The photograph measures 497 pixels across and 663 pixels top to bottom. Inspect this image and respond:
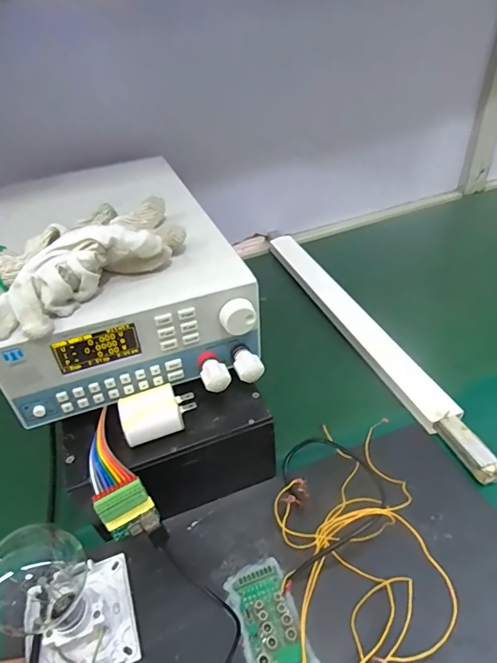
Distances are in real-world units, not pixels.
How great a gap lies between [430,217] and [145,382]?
653 mm

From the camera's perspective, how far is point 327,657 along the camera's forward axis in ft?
1.096

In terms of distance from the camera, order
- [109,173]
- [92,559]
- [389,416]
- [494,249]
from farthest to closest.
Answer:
[494,249], [109,173], [389,416], [92,559]

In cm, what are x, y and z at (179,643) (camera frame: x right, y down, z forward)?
(-5.7, 25.4, 34.3)

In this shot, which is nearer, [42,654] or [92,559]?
[42,654]

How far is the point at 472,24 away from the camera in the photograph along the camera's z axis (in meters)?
0.705

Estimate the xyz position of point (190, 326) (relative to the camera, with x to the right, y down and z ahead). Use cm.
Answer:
(-4.8, -0.4, 36.0)

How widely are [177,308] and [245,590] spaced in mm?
244

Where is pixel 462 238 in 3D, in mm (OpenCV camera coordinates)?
(379, -163, 801)

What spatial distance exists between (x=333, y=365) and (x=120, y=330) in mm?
295

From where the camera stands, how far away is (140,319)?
0.341 m

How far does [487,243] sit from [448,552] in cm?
58.9

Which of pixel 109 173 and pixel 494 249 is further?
pixel 494 249

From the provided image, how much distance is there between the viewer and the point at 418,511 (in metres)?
0.409

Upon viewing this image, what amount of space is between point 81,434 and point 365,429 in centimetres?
29.6

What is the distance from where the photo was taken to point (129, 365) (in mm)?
364

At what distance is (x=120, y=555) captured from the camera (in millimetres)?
393

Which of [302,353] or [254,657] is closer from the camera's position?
[254,657]

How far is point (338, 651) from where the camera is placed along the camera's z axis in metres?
0.336

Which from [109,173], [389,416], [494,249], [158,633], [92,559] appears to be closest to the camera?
[158,633]

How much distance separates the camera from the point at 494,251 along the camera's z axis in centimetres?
78.3

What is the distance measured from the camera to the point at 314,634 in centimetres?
34.5

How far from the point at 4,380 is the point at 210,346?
16.3 cm
